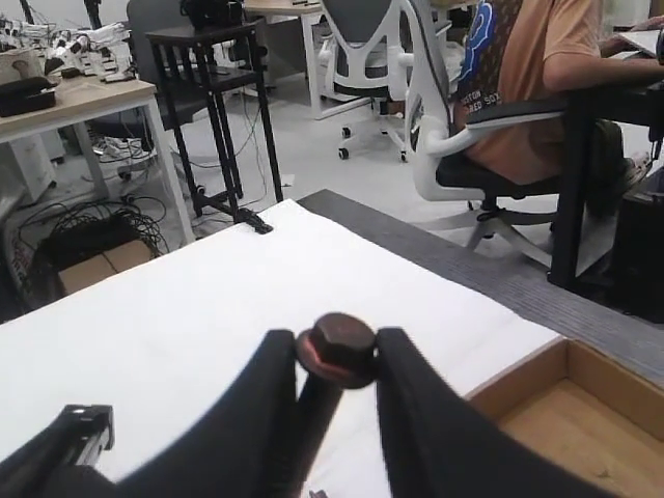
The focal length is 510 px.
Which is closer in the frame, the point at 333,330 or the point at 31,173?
the point at 333,330

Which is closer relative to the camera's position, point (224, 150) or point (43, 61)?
point (43, 61)

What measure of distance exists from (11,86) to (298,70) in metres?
3.30

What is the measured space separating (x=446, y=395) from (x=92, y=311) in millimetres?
591

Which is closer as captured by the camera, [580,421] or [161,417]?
[580,421]

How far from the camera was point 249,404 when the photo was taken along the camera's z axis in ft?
0.28

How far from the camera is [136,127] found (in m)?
2.37

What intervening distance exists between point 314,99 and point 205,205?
137.5 cm

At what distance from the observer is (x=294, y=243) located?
0.69m

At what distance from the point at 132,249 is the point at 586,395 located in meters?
1.77

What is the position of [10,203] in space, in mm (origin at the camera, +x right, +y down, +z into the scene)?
(-1153, -81, 1828)

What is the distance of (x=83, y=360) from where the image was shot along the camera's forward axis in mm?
518

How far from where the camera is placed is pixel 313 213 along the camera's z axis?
75.9cm

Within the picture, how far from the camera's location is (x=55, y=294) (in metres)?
1.81

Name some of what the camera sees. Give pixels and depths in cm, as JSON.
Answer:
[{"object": "bolt", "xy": [334, 352], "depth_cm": 11.2}]

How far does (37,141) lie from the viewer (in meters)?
2.88

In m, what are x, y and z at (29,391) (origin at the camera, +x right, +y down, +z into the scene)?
(-0.289, 0.156, 0.486)

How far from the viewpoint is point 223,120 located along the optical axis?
2.16 metres
